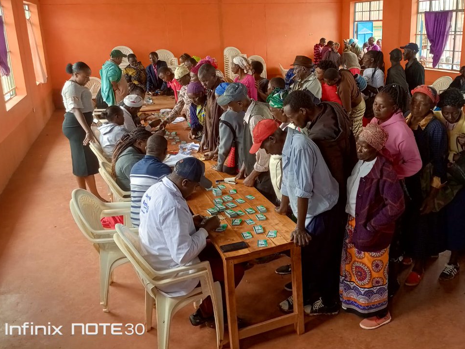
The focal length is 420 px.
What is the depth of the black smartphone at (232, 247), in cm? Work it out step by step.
Edges: (220, 249), (247, 243)
True size across the line of sight ≈ 17.7 cm
Size in pixels = √((247 - 220)² + (249 - 243)²) = 28 px
Distance = focal length × true size / size in pixels = 420 × 17.7 / 28 = 265.5 cm
